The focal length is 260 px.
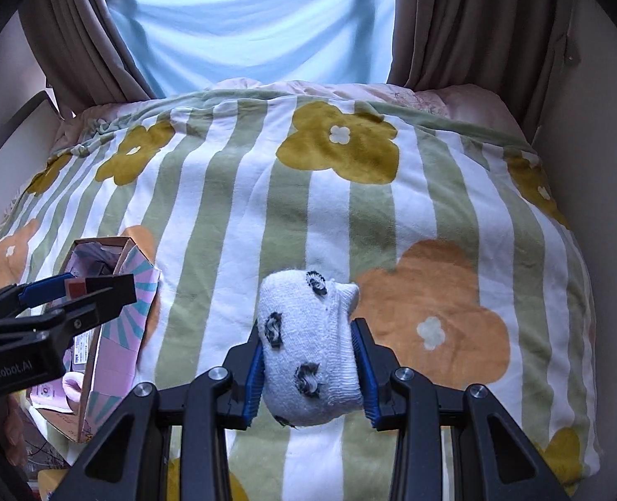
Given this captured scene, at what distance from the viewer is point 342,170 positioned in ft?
1.454

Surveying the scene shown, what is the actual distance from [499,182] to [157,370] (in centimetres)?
67.6

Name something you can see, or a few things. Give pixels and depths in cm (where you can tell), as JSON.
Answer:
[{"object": "cardboard box", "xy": [130, 268]}, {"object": "blanket", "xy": [391, 209], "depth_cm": 38.0}, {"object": "rolled white sock", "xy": [308, 347], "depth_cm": 8.7}]

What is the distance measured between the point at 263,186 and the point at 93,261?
0.375 meters

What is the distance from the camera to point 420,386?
6.4 cm

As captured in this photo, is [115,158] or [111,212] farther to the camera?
[115,158]

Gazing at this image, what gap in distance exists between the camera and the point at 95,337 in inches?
9.09

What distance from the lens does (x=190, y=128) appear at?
22.31 inches

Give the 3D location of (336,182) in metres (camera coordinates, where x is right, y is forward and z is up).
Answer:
(0.046, 0.418, 0.115)

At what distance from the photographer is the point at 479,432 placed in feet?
0.137

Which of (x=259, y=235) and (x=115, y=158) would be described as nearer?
(x=259, y=235)

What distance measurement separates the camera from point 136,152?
0.547 meters

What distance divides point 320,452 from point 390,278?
26.0cm

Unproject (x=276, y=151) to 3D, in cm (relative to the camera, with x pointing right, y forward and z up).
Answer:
(-6.3, 48.0, 19.9)

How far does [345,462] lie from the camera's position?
21.9 centimetres

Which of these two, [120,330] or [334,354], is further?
[120,330]

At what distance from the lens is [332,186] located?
41.3cm

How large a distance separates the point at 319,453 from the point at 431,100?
84.4 centimetres
